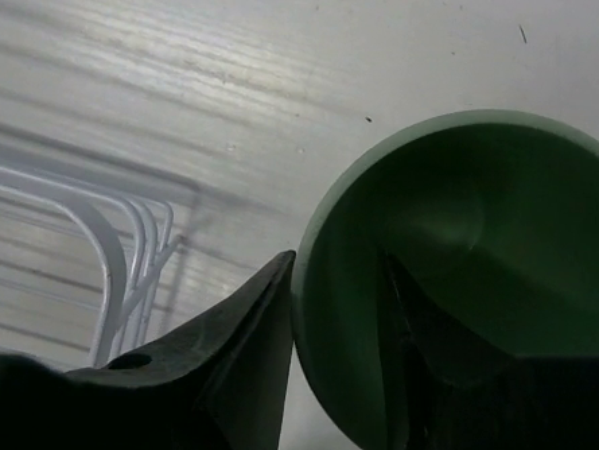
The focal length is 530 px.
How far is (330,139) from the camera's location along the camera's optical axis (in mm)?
237

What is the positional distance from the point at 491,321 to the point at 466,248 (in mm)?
37

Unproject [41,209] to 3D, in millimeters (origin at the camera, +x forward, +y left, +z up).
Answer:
(256, 119, 7)

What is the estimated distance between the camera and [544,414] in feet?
0.101

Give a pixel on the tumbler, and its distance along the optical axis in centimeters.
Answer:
[520,229], 17.8 centimeters

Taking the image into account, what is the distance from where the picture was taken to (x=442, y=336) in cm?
8.6

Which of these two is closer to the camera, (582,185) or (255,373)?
(255,373)

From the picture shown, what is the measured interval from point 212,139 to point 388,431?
0.158 metres

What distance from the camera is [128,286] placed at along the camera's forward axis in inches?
10.19

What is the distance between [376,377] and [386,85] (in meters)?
0.130

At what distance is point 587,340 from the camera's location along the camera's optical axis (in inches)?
5.72

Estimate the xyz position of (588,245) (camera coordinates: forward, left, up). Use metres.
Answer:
(0.145, -0.083, -0.006)

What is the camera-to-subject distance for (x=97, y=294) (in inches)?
10.28

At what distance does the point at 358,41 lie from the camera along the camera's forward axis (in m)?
0.228

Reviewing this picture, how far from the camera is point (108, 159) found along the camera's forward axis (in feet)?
0.815

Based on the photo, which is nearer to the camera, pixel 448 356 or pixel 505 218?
pixel 448 356

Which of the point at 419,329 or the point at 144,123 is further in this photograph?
the point at 144,123

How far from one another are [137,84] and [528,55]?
174 millimetres
